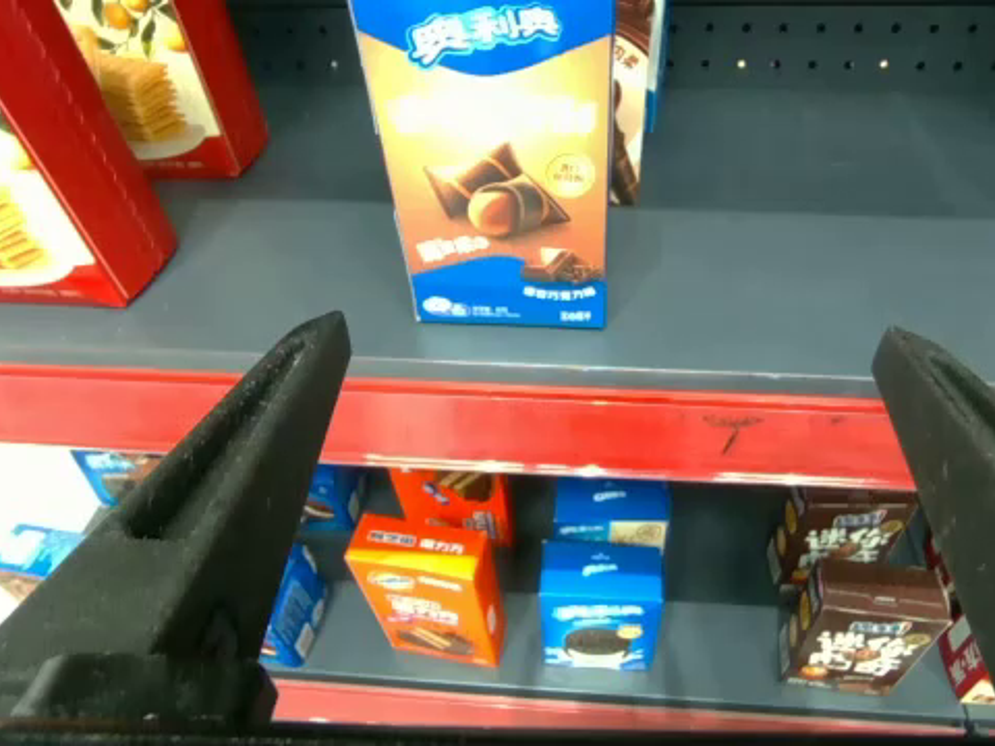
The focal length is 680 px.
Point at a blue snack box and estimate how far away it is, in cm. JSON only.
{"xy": [301, 597], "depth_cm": 55.6}
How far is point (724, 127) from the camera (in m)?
0.422
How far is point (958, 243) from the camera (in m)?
0.330
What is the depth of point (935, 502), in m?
0.104
